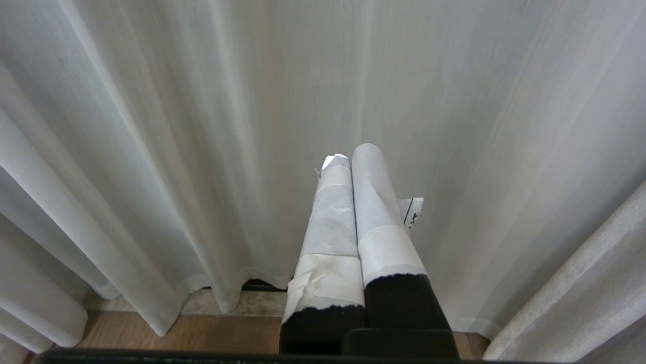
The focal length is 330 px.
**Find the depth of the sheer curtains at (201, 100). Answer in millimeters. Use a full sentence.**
The sheer curtains at (201, 100) lies at roughly 506 millimeters from the camera.

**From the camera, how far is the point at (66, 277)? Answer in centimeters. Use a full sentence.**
In camera coordinates, the point at (66, 277) has a depth of 85 centimeters.

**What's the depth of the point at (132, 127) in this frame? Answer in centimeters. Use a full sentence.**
The point at (132, 127) appears at a camera distance of 48 centimeters.

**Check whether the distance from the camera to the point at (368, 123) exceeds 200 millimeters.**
Yes

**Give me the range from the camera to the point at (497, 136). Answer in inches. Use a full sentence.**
The depth of the point at (497, 136) is 19 inches.

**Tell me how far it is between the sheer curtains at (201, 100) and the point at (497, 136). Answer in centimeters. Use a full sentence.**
The real-world distance between the sheer curtains at (201, 100) and the point at (497, 136) is approximately 46 centimeters.

